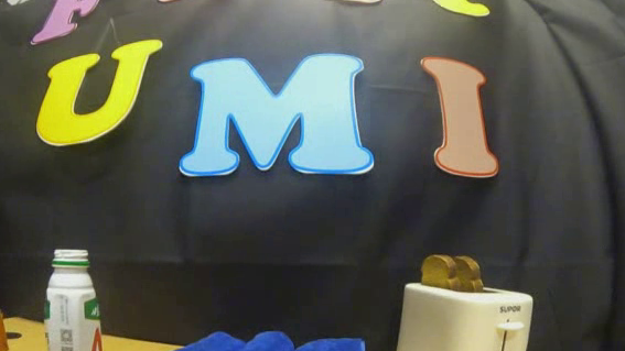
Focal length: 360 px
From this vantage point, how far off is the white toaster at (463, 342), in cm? Roughly 35.7 cm from the viewpoint.
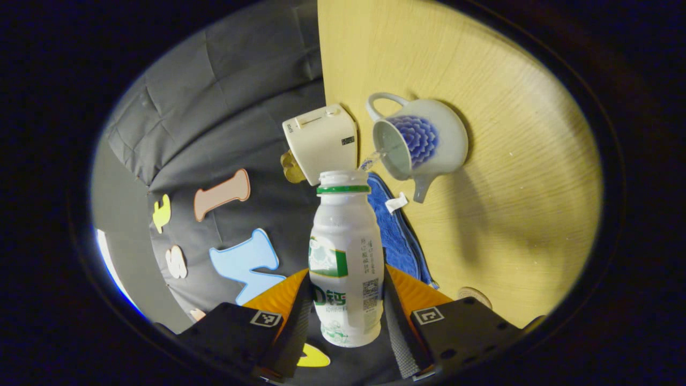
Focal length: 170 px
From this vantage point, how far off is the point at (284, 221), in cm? Roughly 55.6 cm from the viewpoint.
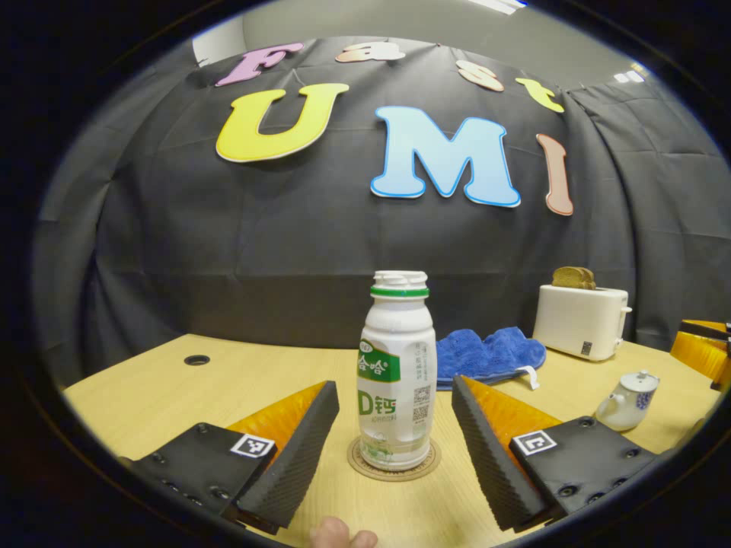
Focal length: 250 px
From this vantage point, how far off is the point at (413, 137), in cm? Roughly 49.7 cm from the viewpoint.
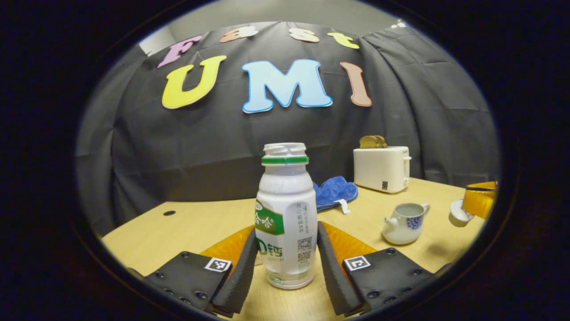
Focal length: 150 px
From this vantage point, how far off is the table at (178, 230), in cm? Roughly 29.8 cm from the viewpoint.
